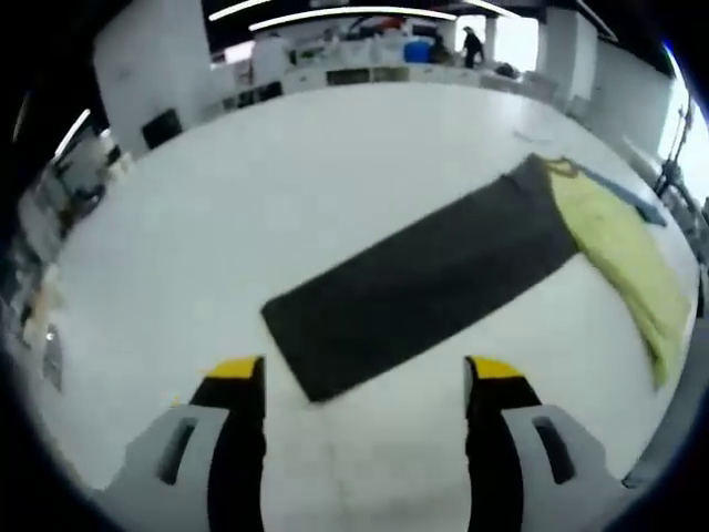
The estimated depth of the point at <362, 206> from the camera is 0.239 m.
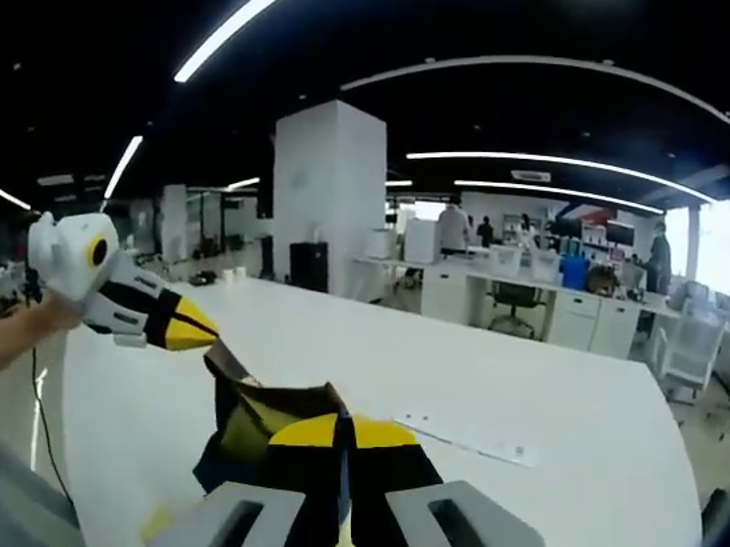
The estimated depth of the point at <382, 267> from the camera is 3.756 m.
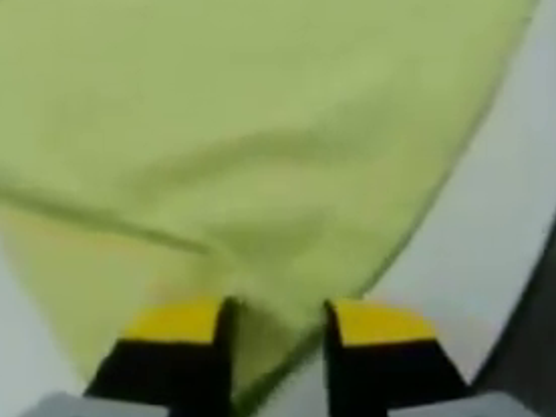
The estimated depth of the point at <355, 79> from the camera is 0.161 m.
